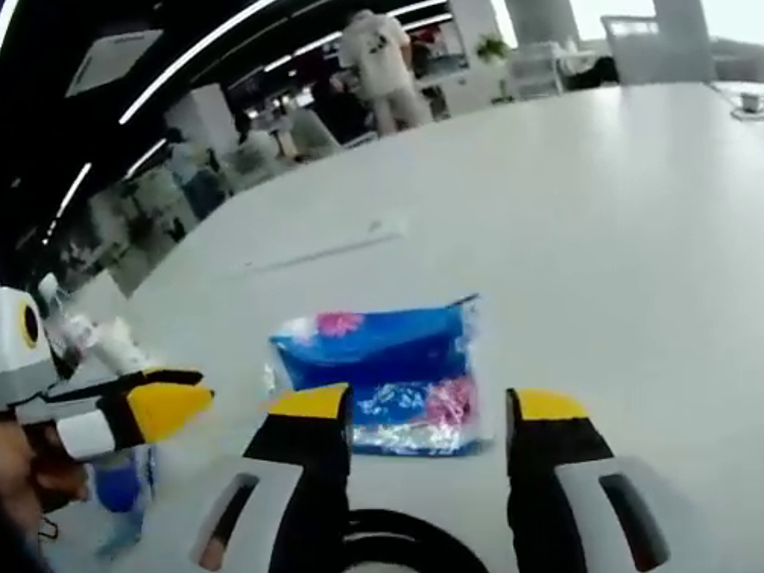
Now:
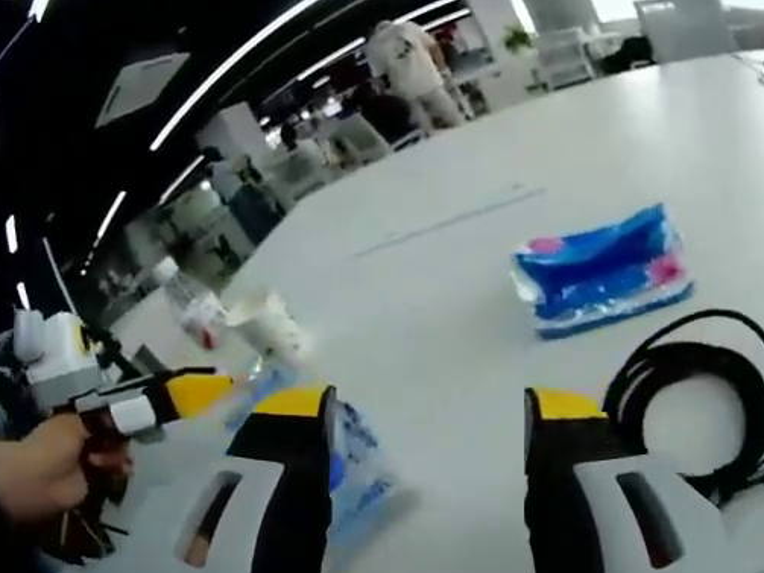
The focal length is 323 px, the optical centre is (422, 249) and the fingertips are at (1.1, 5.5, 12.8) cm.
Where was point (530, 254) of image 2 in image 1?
[297, 341]
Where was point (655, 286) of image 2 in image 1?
[434, 425]
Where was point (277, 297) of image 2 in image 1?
[121, 322]
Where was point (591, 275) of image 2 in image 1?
[366, 384]
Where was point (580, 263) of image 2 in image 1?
[348, 365]
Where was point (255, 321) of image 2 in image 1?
[102, 345]
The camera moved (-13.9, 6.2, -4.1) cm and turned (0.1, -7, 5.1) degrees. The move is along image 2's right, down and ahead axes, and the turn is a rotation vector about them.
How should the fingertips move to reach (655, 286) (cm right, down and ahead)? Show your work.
Match in image 1: (434, 425)
Lens distortion: too large to triangulate
Depth: about 19.3 cm
Right of the camera: about 17.3 cm
Down from the camera: about 2.8 cm
From the fingertips = (right, down, depth) - fingertips = (17.3, 2.8, 19.3) - (1.1, 5.5, 12.8) = (16.2, -2.7, 6.5) cm
Between the fingers? no
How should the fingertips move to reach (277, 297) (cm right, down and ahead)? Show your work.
Match in image 1: (121, 322)
Lens distortion: too large to triangulate
Depth: about 31.2 cm
Right of the camera: about -15.3 cm
Down from the camera: about 5.0 cm
From the fingertips = (right, down, depth) - fingertips = (-15.3, 5.0, 31.2) - (1.1, 5.5, 12.8) = (-16.4, -0.5, 18.4) cm
Between the fingers? no
